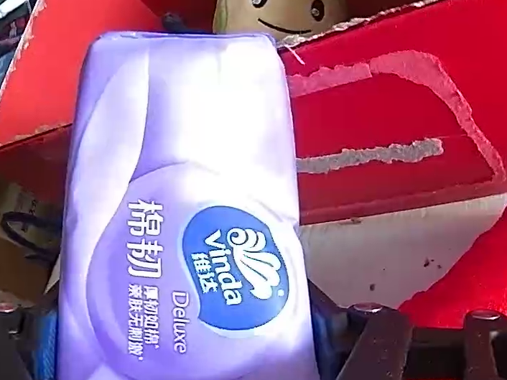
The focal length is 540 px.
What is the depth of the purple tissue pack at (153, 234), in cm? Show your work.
True span ≈ 4.6 cm
Edges: (62, 237), (298, 231)
Span in the image = sqrt((298 - 62)^2 + (237 - 231)^2) = 236 px
Depth = focal length * true span / span in the image = 540 * 4.6 / 236 = 10.5 cm
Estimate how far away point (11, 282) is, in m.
1.276
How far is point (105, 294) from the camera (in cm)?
9.6
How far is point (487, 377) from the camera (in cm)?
6.3
